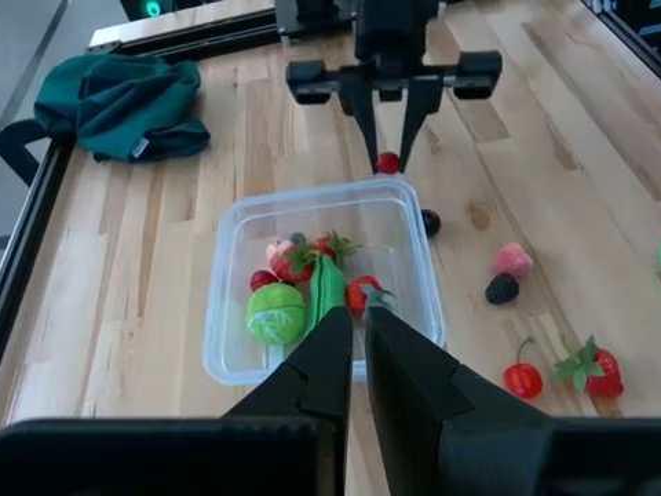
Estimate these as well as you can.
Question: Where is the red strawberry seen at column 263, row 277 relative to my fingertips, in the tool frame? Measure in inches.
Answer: left: 3 in, then down: 4 in, then forward: 11 in

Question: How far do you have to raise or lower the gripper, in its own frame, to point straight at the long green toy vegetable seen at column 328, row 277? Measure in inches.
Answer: down: 4 in

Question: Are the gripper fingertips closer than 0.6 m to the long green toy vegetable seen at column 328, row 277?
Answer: yes

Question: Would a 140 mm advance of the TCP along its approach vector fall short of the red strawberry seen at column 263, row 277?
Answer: yes

